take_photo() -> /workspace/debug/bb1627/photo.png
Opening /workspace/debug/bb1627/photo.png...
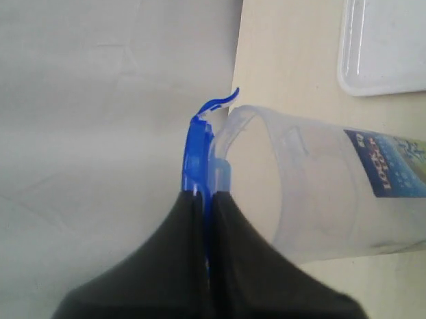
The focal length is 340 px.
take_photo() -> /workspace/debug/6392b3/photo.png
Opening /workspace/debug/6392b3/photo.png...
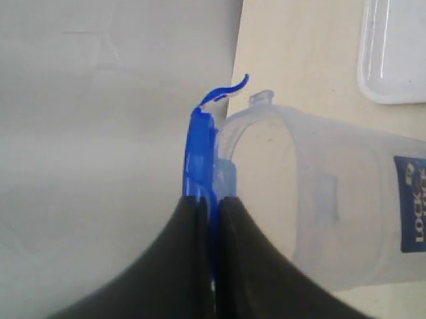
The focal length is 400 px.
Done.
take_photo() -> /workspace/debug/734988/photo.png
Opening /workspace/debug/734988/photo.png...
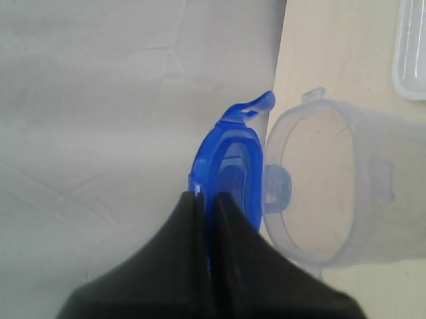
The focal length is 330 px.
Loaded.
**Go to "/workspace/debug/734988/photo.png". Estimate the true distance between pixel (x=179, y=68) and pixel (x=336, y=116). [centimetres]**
24.7 cm

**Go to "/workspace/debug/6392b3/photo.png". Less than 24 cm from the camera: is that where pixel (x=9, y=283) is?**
nope

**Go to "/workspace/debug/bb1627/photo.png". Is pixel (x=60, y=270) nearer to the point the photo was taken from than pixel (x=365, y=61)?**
nope

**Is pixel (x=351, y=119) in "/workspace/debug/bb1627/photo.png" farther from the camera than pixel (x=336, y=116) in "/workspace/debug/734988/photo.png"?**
nope

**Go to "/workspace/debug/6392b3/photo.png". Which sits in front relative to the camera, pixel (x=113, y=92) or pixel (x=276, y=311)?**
pixel (x=276, y=311)

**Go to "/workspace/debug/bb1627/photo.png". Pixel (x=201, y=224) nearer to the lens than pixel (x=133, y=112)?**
yep

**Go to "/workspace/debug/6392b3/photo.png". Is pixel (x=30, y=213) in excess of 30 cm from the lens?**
yep

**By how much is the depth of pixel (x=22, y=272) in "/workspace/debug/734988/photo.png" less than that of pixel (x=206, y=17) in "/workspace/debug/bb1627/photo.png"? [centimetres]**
7.4 cm

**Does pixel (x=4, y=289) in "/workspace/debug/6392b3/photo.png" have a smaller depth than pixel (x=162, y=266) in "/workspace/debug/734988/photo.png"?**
nope

